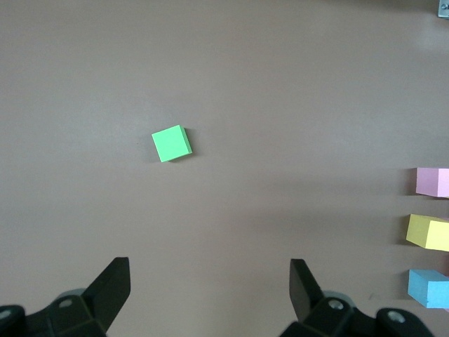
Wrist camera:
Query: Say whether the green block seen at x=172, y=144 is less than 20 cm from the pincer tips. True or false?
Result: False.
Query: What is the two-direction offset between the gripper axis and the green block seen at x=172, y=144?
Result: 10.1 cm left, 8.3 cm up.
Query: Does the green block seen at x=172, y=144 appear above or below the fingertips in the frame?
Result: Above.
